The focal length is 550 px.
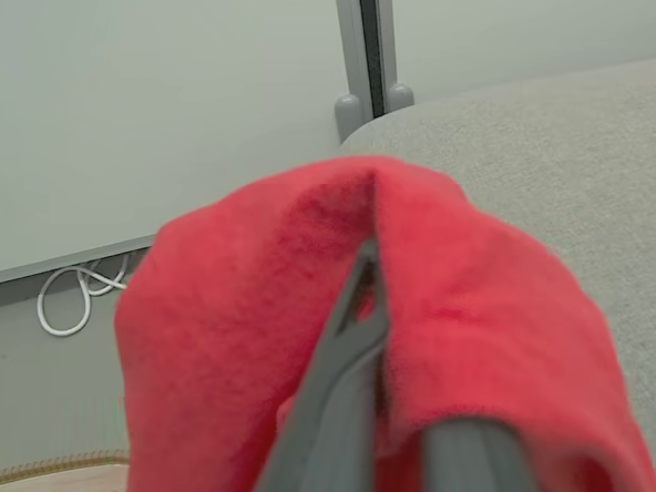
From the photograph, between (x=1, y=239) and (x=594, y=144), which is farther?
(x=1, y=239)

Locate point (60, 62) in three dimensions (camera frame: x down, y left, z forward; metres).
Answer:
(-0.225, 0.325, 0.694)

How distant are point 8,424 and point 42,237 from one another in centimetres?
26.1

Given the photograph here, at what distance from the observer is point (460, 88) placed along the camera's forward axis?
811 millimetres

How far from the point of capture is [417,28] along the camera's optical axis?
2.426ft

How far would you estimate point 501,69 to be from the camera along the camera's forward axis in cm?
79.9

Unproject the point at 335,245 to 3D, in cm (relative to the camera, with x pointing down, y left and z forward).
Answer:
(0.0, -0.2, 10.4)

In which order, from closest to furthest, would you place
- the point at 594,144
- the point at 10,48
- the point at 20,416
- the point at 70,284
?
the point at 594,144 < the point at 10,48 < the point at 20,416 < the point at 70,284

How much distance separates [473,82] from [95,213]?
1.964 feet

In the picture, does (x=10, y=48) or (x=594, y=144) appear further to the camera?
(x=10, y=48)

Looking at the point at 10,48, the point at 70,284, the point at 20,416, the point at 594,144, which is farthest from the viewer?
the point at 70,284

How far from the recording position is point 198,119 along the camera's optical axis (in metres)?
0.772

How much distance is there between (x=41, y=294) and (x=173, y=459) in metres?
0.910

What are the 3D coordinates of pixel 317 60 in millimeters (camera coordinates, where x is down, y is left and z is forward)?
(-256, 14, 746)

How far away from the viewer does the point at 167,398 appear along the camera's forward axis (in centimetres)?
11.4

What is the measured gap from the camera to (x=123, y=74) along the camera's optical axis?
71.6 cm

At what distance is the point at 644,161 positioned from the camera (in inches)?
14.13

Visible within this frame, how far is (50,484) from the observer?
20.69 inches

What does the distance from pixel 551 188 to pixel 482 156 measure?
67 mm

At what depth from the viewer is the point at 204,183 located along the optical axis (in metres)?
0.840

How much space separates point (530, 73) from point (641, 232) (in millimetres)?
579

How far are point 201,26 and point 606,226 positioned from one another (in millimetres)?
565

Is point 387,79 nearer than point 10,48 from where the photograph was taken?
No
